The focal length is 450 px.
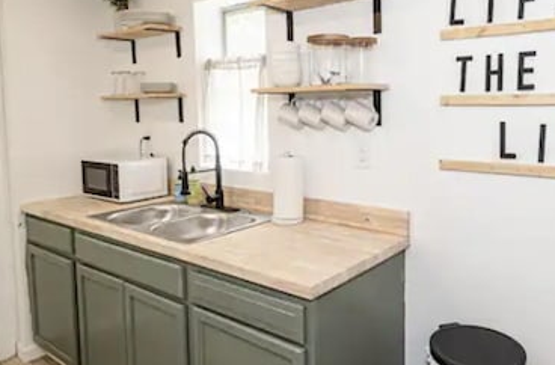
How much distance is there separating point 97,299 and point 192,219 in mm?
581

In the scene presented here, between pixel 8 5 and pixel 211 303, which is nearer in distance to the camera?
pixel 211 303

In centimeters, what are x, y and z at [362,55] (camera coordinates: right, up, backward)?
(38, 57, -196)

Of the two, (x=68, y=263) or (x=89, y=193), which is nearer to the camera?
(x=68, y=263)

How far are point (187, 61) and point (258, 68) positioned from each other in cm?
54

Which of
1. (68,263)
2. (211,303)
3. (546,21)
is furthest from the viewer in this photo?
(68,263)

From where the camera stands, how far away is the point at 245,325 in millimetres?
1709

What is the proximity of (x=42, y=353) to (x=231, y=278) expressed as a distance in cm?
198

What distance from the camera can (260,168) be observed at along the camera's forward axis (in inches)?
103

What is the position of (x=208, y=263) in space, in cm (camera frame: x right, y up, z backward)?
(-25, -30, -178)

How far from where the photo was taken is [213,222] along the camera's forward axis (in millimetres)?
2524

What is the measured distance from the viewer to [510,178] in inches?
63.4

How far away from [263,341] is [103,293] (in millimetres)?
1073

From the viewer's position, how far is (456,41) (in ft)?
5.47

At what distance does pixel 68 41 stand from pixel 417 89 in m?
2.34

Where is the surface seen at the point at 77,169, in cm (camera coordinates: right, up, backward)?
(-129, 10, -319)

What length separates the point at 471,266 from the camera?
1.76 meters

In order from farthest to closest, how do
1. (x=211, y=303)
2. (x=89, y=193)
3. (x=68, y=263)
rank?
(x=89, y=193) > (x=68, y=263) > (x=211, y=303)

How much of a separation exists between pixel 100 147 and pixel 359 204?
2.01 meters

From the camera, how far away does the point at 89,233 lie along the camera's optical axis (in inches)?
94.9

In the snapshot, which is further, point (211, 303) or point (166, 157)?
point (166, 157)

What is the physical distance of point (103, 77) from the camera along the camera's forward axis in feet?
10.6

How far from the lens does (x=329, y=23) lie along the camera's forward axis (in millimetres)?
2071
